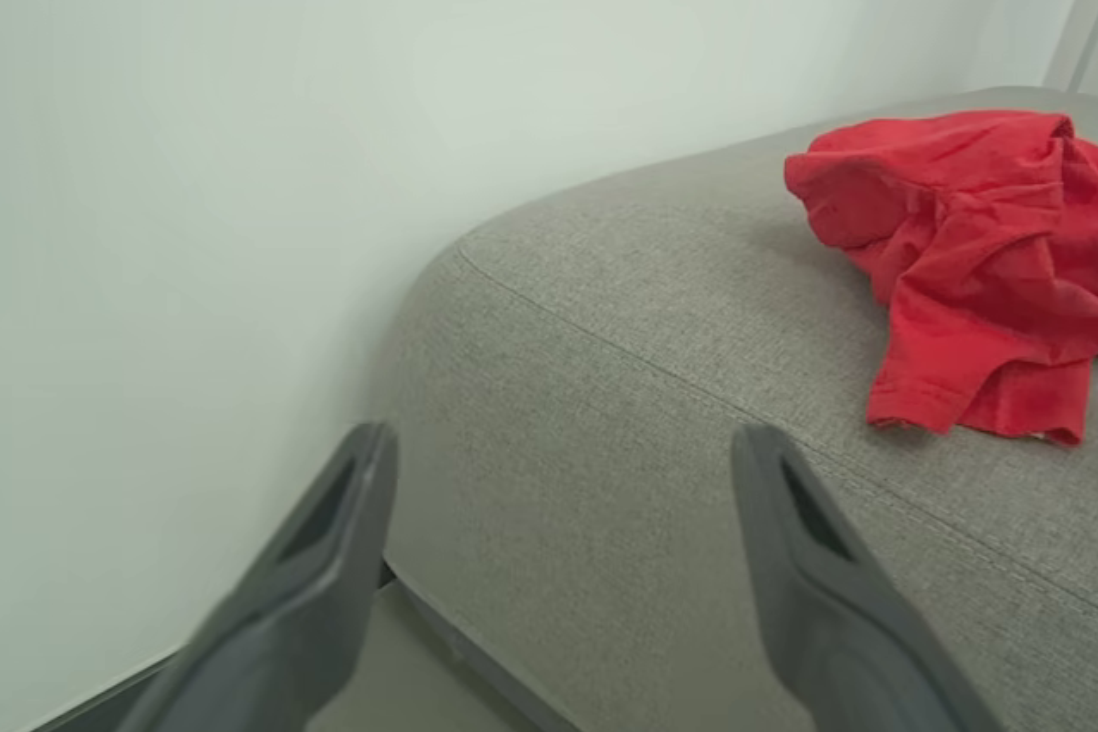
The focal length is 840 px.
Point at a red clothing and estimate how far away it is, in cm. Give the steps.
Location: (1033, 267)
Opposite edges: (964, 113), (1078, 442)
Size in the image = √((1078 − 964)² + (442 − 113)²) = 348 px
Physical size ≈ 14.7 cm
Distance from the camera = focal length × physical size ÷ size in the image = 840 × 14.7 ÷ 348 = 35.5 cm
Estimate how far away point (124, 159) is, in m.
0.38
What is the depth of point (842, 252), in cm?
44.2
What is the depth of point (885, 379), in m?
0.34
